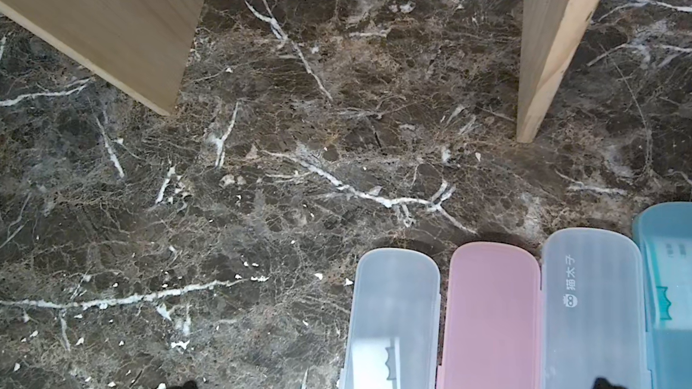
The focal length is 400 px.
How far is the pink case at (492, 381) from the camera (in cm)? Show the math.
Real size ≈ 7.9 cm
Opposite edges: (438, 380), (539, 383)
Size in the image = √((539 − 438)² + (383 − 380)²) = 101 px
Depth = focal length × real size / size in the image = 400 × 7.9 / 101 = 31.3 cm
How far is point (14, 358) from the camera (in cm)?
39.9
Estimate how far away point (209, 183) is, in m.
0.42
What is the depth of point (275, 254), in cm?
38.7
